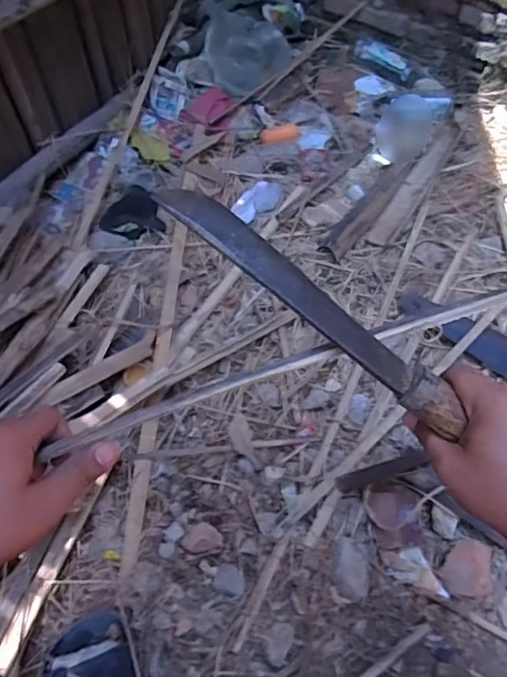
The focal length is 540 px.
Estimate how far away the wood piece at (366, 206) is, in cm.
102.8
